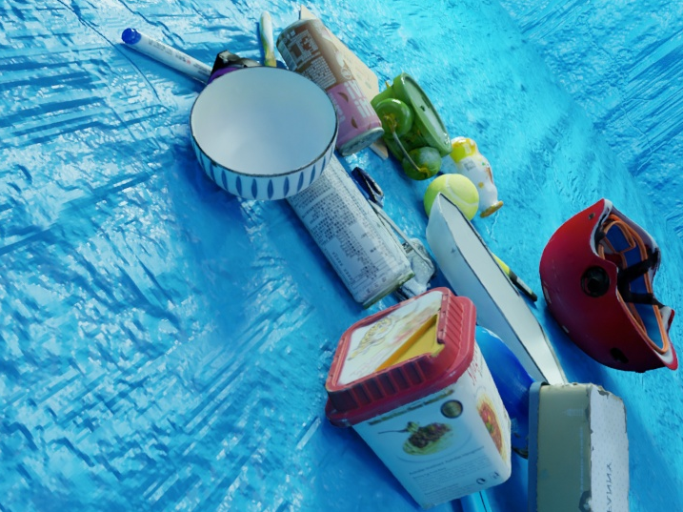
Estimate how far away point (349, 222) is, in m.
0.738
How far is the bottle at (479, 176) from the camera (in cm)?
116.6
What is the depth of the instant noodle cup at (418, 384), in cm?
64.8
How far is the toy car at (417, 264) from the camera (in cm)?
86.9
